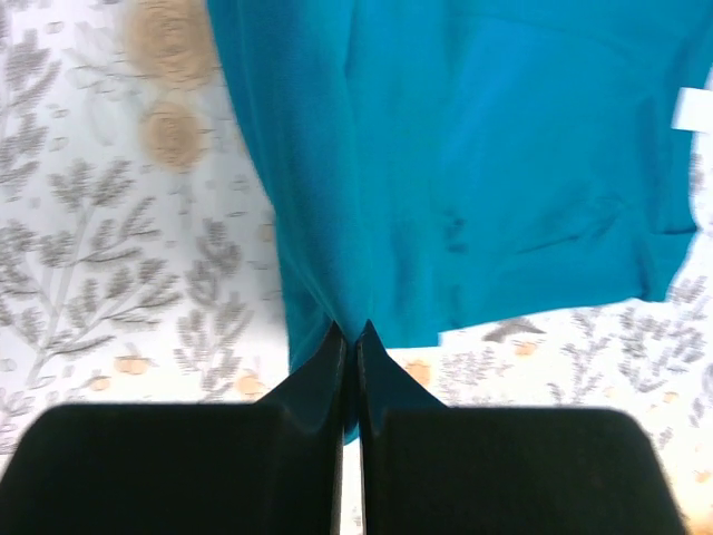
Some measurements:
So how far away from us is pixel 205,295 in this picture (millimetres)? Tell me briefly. The estimated depth of pixel 205,295 from the camera is 231 millimetres.
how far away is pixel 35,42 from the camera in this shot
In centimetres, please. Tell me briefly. The distance from the camera to pixel 35,42 is 18.3 centimetres.
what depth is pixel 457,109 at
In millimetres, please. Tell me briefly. Pixel 457,109 sits 240 millimetres from the camera.
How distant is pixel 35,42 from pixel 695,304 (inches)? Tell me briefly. Between pixel 695,304 and pixel 35,42, the distance is 17.7 inches.
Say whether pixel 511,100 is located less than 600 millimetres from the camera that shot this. Yes
